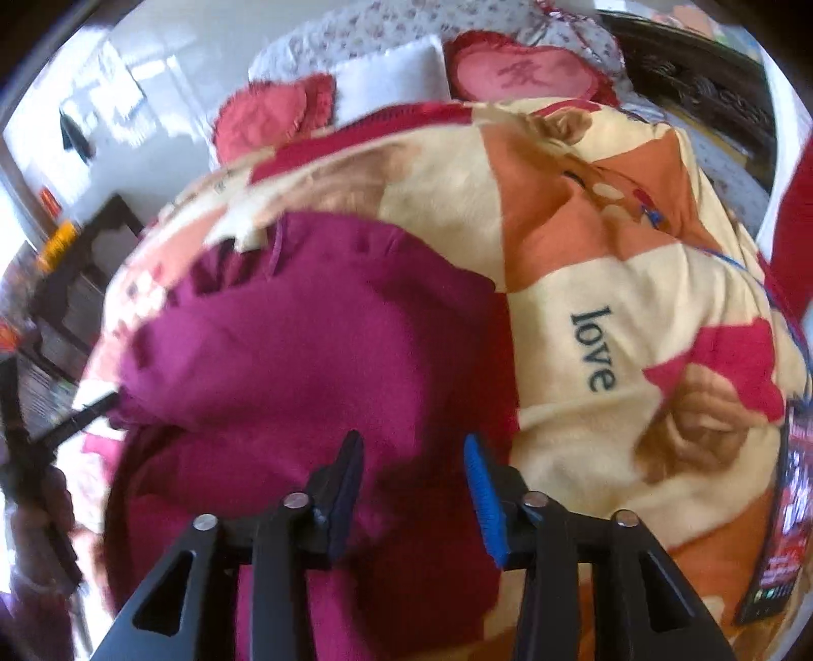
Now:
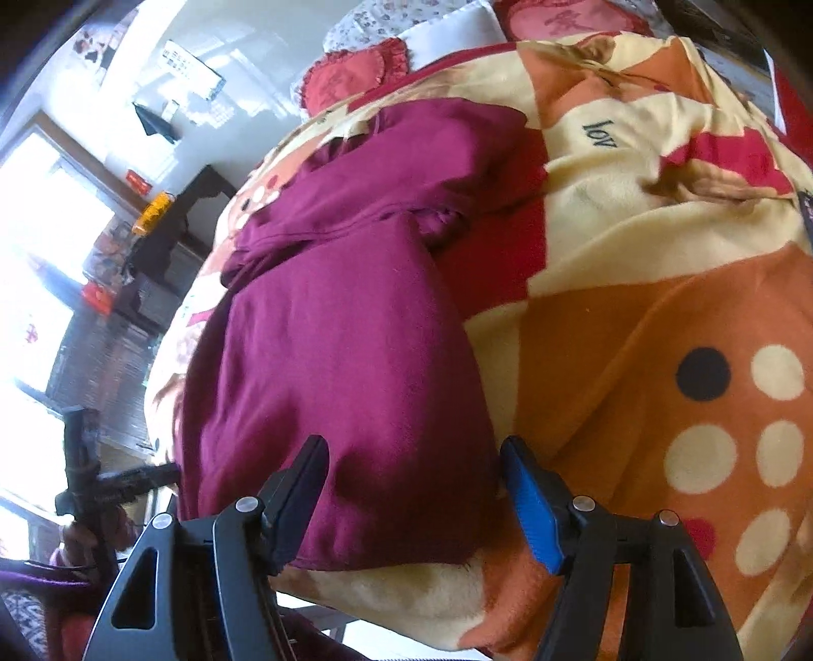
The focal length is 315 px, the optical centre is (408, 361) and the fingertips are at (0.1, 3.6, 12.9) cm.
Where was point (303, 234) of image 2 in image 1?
[188, 424]
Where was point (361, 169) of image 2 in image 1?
[254, 336]
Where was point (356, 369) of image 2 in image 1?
out of view
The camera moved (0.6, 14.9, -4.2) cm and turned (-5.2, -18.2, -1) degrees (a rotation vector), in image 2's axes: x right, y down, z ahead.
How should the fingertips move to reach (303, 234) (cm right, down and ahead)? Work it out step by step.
Match in image 1: (188, 424)
Lens distortion: too large to triangulate
Depth by eye ≈ 27.3 cm
Right of the camera ≈ -10.1 cm
Down from the camera ≈ -12.2 cm
From the fingertips = (right, down, depth) - fingertips = (-10.1, -12.2, 27.3) - (0.1, 3.6, 12.9) = (-10.2, -15.8, 14.4) cm
Would closing now pinch that exact spot? no
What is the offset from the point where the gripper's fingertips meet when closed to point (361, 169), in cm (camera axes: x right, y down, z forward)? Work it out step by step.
Match in image 1: (254, 336)
Lens distortion: too large to triangulate
Depth by eye ≈ 25.9 cm
Right of the camera ≈ -4.5 cm
Down from the camera ≈ -18.4 cm
From the fingertips = (right, down, depth) - fingertips = (-4.5, -18.4, 25.9) - (0.1, 3.6, 12.9) = (-4.6, -22.0, 13.0) cm
Would closing now pinch that exact spot? no
